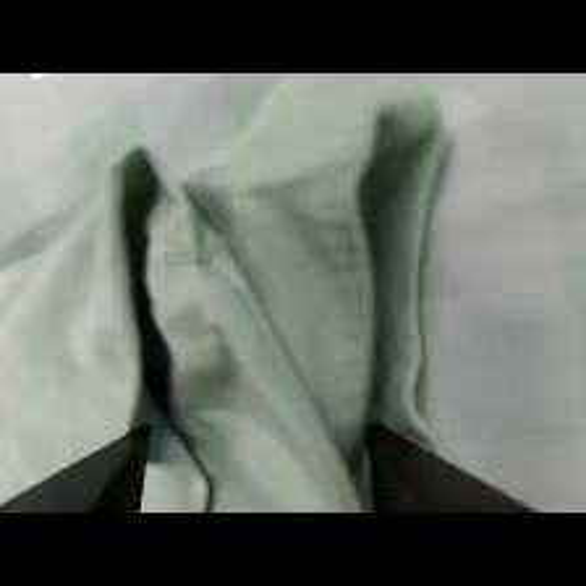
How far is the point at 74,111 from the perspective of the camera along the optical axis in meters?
0.23

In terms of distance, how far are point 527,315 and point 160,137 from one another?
129 millimetres

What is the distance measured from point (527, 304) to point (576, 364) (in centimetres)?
1.7

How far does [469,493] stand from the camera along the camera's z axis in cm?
14.1

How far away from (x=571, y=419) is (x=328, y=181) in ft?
0.27

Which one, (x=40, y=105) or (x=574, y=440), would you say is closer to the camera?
(x=574, y=440)

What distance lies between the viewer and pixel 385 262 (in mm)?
164

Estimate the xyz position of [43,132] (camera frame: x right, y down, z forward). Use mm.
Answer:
(-85, -78, 242)

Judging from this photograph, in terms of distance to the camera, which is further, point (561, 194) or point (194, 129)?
point (194, 129)

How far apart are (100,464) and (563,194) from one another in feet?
0.42

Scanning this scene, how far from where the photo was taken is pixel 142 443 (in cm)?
18.0

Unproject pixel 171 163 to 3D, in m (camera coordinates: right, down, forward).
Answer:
(-0.028, -0.055, 0.202)

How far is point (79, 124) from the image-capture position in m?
0.23

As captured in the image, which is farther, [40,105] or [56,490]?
[40,105]

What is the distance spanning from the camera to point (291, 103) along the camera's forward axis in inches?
6.59

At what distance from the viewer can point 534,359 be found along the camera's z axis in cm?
14.3

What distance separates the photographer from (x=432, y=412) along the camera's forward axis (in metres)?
0.16

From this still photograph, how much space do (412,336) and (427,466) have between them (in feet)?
0.11

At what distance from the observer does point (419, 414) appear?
0.17 meters

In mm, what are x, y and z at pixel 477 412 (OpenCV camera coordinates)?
(57, 22, 155)
